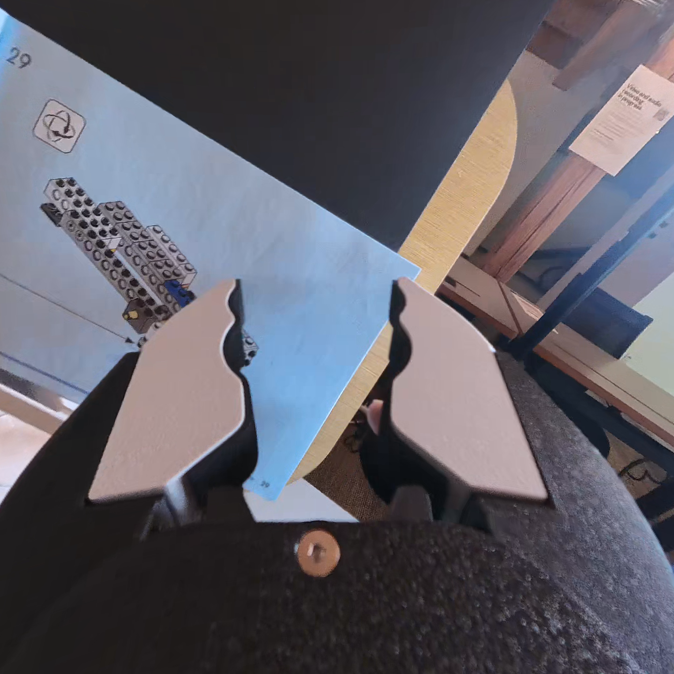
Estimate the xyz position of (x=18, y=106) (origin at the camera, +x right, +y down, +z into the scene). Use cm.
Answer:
(-12.6, -9.1, 12.5)

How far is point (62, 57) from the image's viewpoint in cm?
12.2

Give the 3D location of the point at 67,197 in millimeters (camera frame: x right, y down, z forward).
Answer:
(-109, -57, 133)

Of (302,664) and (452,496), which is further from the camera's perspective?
(452,496)

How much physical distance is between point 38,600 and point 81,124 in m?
0.155

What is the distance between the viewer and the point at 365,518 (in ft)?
4.445

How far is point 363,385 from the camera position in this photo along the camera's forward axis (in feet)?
0.521

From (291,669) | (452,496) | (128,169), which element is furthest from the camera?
(128,169)

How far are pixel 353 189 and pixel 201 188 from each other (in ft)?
0.197

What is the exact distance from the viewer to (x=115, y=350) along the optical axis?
0.146 meters

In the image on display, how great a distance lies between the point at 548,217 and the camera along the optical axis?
80.92 inches

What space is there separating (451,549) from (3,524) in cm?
6.9

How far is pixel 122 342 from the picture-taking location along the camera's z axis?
146mm

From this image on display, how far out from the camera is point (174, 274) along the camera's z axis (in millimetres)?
139

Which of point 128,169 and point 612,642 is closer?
point 612,642

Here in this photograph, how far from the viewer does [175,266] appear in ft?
0.455

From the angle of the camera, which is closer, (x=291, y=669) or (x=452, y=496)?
(x=291, y=669)

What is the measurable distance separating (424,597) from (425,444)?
0.026 m

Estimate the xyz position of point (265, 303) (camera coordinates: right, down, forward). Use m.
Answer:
(-0.030, -0.015, 0.142)

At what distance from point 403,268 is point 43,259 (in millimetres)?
148

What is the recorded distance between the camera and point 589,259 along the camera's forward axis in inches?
139.34

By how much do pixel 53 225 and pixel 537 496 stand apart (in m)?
0.181

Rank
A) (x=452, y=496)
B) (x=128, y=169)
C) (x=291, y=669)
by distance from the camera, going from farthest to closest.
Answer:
(x=128, y=169) → (x=452, y=496) → (x=291, y=669)
